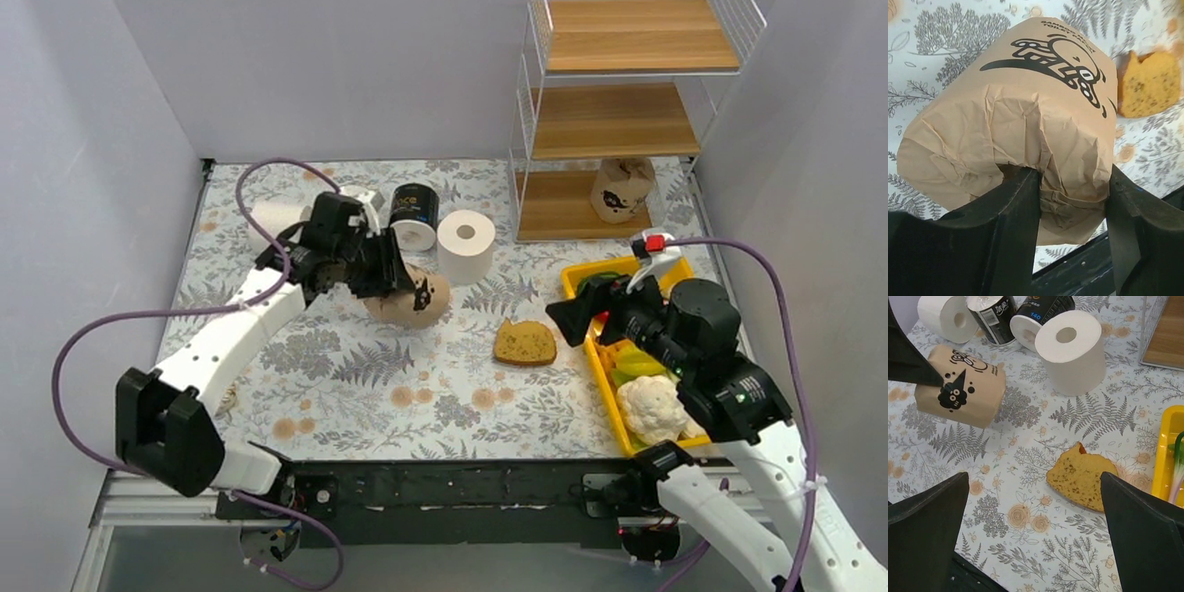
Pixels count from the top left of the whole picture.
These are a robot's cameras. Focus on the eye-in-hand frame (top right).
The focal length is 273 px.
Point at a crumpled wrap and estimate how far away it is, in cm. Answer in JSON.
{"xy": [1032, 117], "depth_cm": 10.9}
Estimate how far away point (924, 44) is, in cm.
24.5
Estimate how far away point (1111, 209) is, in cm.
11.2
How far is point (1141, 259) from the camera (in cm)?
6.3
